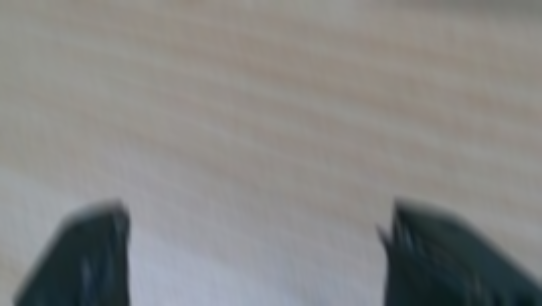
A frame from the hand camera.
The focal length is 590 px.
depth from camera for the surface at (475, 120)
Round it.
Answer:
~15 cm.
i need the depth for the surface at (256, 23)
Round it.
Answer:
~19 cm.
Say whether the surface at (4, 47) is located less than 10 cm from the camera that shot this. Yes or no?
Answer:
No.
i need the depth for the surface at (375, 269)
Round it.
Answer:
~13 cm.
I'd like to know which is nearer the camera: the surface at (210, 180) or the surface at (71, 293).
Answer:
The surface at (71, 293).
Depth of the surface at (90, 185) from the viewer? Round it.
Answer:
~16 cm.
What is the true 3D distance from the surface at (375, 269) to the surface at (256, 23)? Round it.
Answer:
~9 cm.
